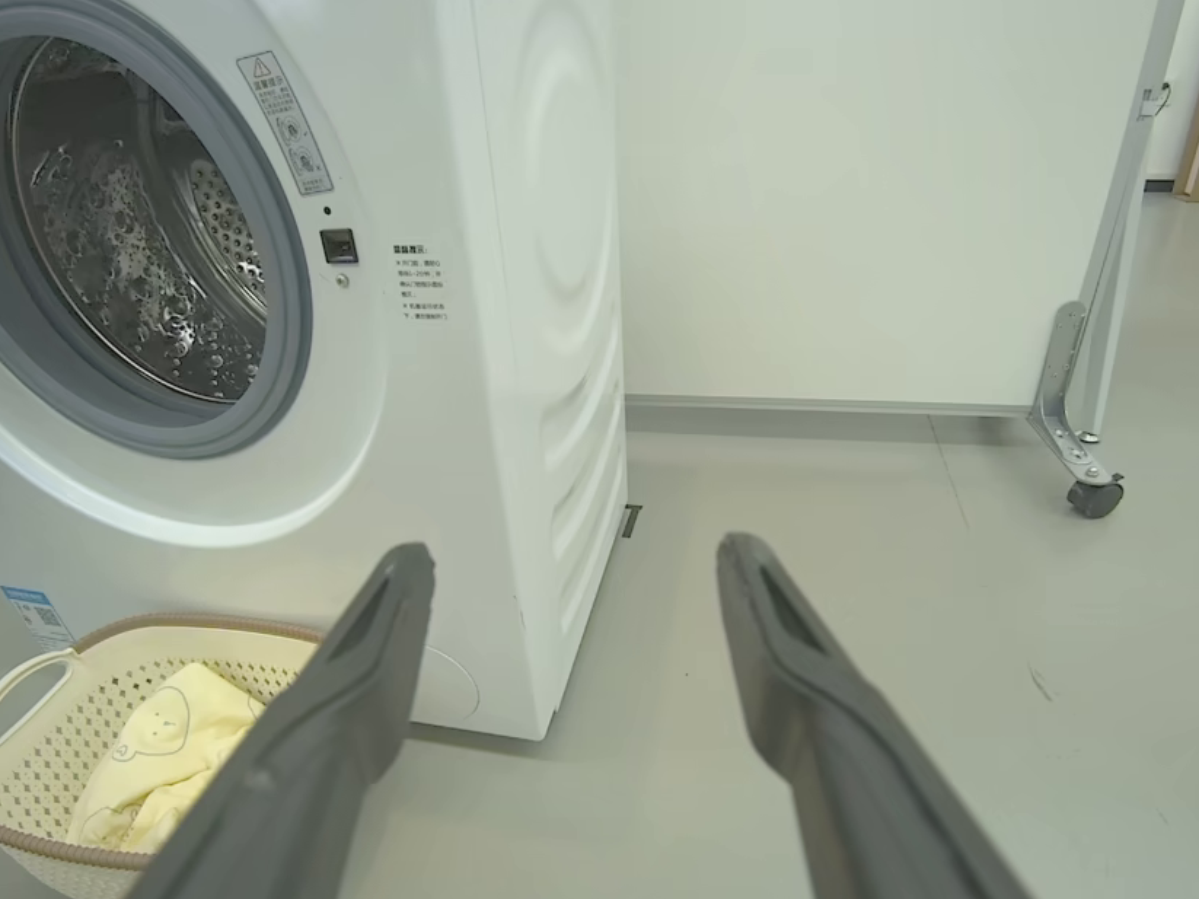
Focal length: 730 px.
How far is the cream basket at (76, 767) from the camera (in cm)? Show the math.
Real span ≈ 22.8 cm
Endpoints: (8, 854), (196, 616)
Span in the image = √((196 - 8)² + (854 - 616)²) = 303 px
Depth = focal length · real span / span in the image = 730 · 22.8 / 303 = 54.9 cm
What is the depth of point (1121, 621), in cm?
75.8
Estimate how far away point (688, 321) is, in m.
1.08
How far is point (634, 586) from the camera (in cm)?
86.9
